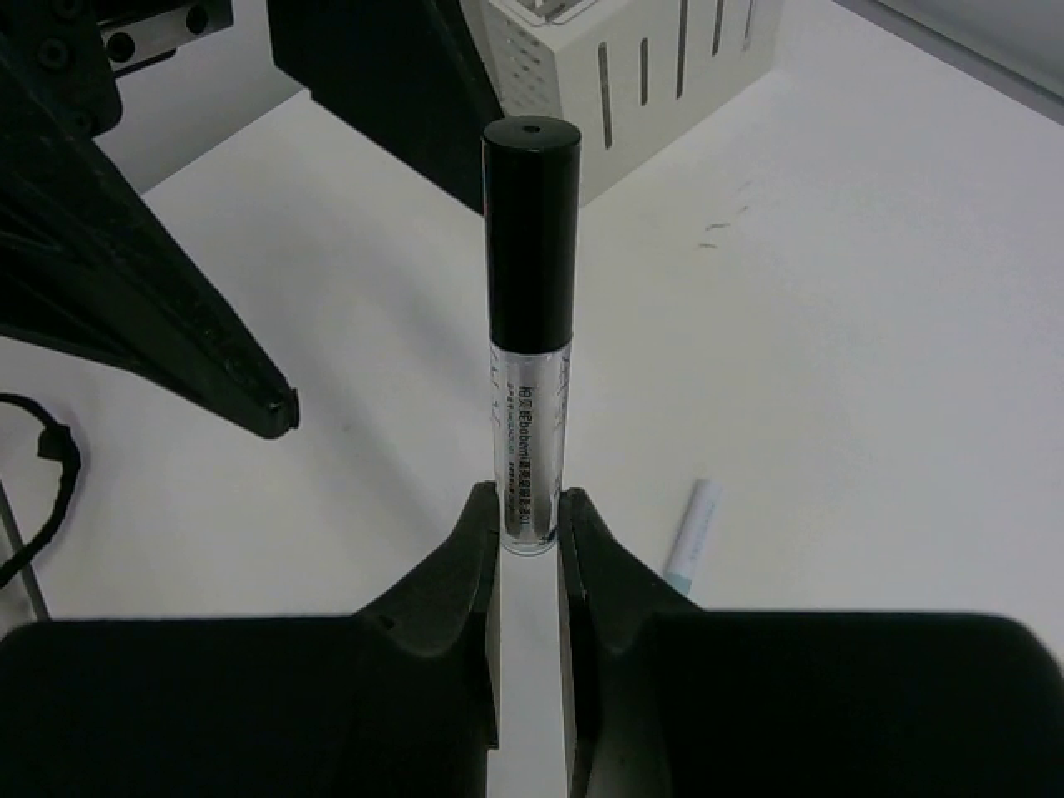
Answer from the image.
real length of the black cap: 3.5 cm
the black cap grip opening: 1.3 cm
